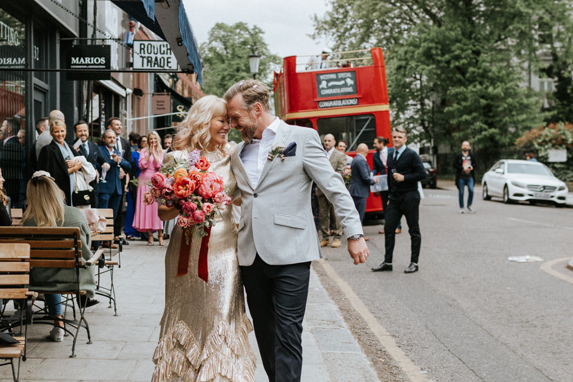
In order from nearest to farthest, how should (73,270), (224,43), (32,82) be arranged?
(73,270)
(32,82)
(224,43)

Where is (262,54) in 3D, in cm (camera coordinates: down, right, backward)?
(-1195, -209, -6912)

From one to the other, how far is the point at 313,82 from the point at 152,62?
6086mm

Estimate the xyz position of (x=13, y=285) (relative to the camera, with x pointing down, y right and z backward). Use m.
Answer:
(0.63, -1.82, -5.12)

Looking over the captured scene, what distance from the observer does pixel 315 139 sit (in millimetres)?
4354

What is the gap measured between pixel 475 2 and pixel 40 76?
112 feet

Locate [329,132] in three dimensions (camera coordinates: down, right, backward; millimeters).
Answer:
(-1421, 1043, -19191)

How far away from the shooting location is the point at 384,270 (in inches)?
456

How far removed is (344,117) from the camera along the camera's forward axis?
63.0ft

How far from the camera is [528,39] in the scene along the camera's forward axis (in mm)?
42800

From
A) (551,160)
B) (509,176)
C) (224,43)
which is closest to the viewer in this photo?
(509,176)

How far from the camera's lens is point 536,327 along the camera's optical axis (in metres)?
7.59

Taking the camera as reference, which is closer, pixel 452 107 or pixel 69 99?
pixel 69 99

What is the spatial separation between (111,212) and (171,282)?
564 cm

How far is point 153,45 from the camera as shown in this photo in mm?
14356

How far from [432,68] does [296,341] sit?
39.2 m

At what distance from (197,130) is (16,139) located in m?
9.72

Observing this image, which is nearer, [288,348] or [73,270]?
[288,348]

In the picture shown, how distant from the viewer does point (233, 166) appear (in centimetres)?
444

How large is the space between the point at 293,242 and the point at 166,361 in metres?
0.98

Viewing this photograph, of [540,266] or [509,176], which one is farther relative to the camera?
[509,176]

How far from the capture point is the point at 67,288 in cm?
624

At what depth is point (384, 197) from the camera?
1746cm
